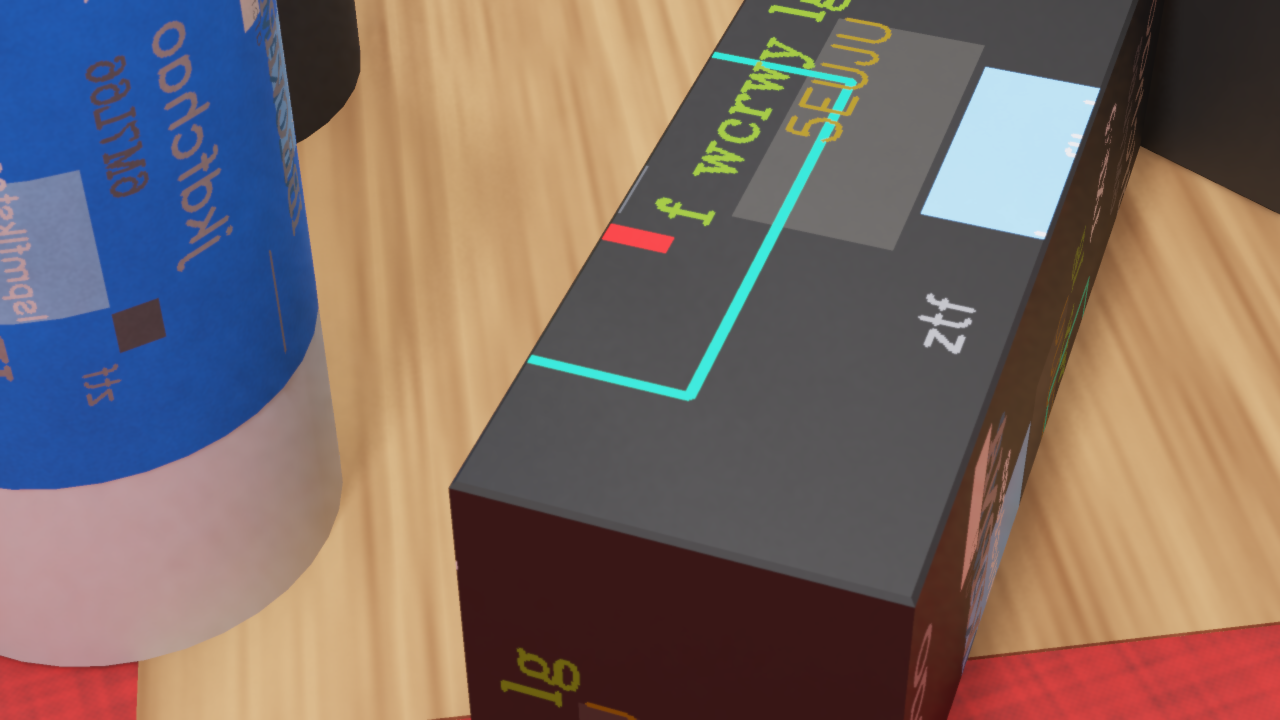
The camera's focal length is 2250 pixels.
Prompt: Where along the depth axis is the surface at column 329, row 429, counting from the camera?
Options: 81.4 cm | 176.9 cm | 37.5 cm | 17.3 cm
Response: 37.5 cm

Prompt: Where along the depth axis is the surface at column 113, row 701, counting from the camera?
Options: 93.9 cm | 57.8 cm | 21.8 cm | 35.5 cm
Response: 35.5 cm

Prompt: Where along the depth axis is the surface at column 759, row 292, counting from the camera?
Options: 66.6 cm | 32.6 cm
Response: 32.6 cm

